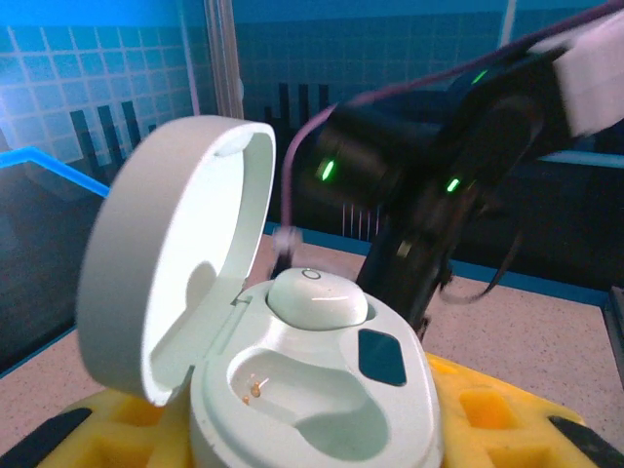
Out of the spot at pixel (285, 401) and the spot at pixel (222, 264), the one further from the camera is the spot at pixel (222, 264).
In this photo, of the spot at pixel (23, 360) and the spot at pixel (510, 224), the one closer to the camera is the spot at pixel (23, 360).
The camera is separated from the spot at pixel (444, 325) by five hundred forty-five millimetres.
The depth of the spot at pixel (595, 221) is five hundred eighty millimetres.
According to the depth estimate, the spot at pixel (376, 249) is two hundred seventy-two millimetres from the camera.
